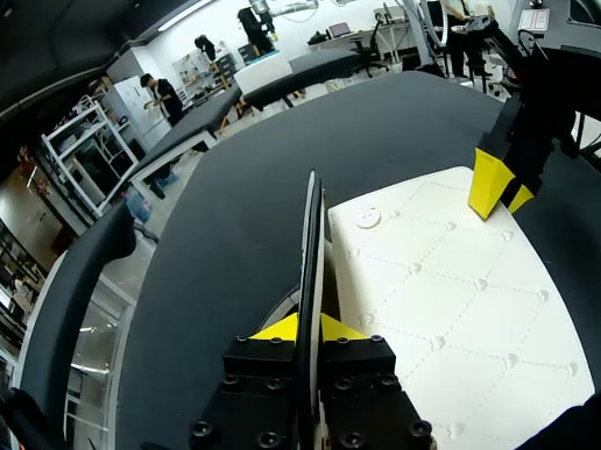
Operator: Quick one: how much further out is the spot at (175, 183) than the spot at (348, 256)? Measure in centimeters. No need to be exact. Leave out the unit.
Robot: 298
Operator: What's the additional depth of the spot at (352, 23) compared with the spot at (431, 378)? Measure in centimeters. No need to be exact. Leave out the unit.
Robot: 377
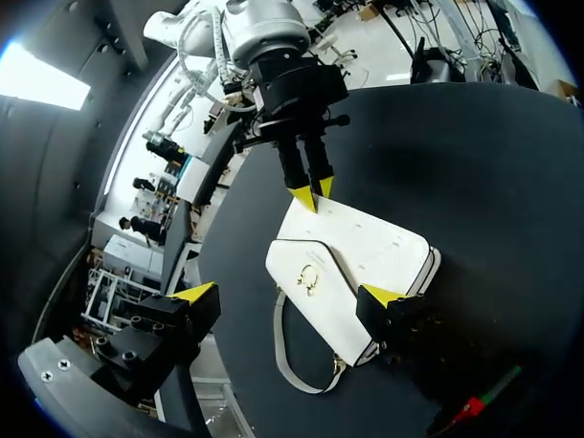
Operator: Quick one: how much further out is the spot at (159, 193) than the spot at (174, 100)? Measure in centimeters. No need to be exact. Leave out the unit.
Robot: 361
Operator: What's the additional depth of the spot at (448, 172) compared with the spot at (203, 325)? Measure in centimeters. No need to be exact. Leave out the unit.
Robot: 9
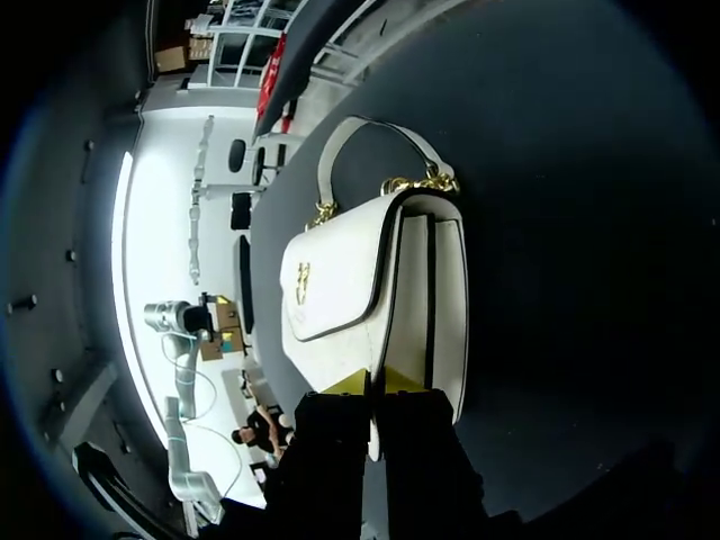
Operator: Quick one: how much further out is the spot at (173, 246) than the spot at (351, 206)? Measure in centimeters. No need to be exact. Leave out the unit.
Robot: 199
Operator: What's the additional depth of the spot at (305, 107) compared with the spot at (196, 260)? Measure in centimeters. No need to be exact. Leave out the unit.
Robot: 66
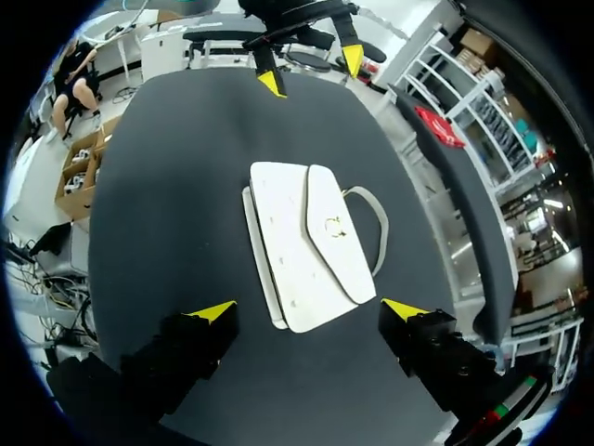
Operator: Quick one: how much further out is the spot at (463, 255) than the spot at (190, 106)? Measure in centimeters. No need to be exact. Leave out the unit.
Robot: 141
Operator: What's the additional depth of the spot at (365, 199) compared with the spot at (254, 321)? Measure in centimeters. No need to be exact. Leave out the unit.
Robot: 15
